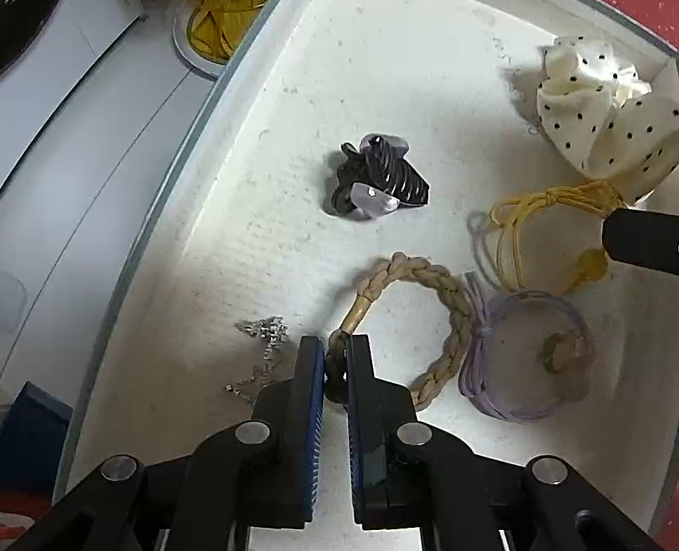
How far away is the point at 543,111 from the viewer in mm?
167

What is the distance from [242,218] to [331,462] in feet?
0.308

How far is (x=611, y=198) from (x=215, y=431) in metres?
0.178

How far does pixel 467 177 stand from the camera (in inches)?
6.60

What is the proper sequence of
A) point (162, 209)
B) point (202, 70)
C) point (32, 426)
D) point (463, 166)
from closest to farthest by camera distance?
point (162, 209) < point (463, 166) < point (32, 426) < point (202, 70)

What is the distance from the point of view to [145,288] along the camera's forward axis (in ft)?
0.434

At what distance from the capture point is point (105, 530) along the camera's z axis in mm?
54

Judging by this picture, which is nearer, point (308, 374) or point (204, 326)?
point (308, 374)

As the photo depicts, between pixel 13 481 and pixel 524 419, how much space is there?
81.7cm

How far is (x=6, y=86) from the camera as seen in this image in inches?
21.59

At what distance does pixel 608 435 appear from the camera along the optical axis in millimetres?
150

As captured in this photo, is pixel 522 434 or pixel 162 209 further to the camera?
pixel 522 434

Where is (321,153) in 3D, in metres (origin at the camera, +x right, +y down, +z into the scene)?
(-0.007, -0.048, 0.166)

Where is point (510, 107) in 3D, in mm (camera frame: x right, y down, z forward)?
(79, -76, 178)

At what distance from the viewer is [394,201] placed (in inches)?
5.71

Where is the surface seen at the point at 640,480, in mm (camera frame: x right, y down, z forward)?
(121, 87, 131)

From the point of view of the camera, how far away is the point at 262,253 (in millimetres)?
155

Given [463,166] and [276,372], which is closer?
[276,372]

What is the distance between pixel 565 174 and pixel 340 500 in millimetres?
163

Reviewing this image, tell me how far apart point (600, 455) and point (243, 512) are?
154 millimetres

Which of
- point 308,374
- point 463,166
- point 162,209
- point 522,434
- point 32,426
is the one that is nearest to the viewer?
point 308,374

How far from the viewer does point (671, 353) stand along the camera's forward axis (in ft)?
0.467

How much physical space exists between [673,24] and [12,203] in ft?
3.473
